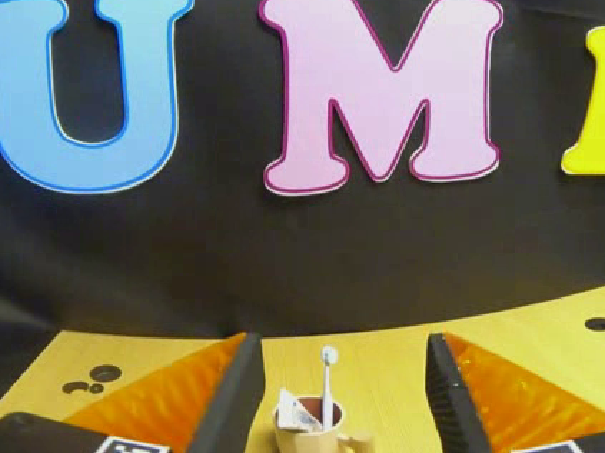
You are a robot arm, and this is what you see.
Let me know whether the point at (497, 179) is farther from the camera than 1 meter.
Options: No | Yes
No
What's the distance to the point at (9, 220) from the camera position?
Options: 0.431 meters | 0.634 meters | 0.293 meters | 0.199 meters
0.634 meters
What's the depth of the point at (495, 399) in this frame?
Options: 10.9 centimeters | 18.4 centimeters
10.9 centimeters
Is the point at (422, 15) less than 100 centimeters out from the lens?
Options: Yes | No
Yes
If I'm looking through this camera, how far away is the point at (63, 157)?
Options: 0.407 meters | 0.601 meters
0.601 meters
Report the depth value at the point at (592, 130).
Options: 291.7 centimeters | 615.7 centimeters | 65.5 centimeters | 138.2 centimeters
65.5 centimeters
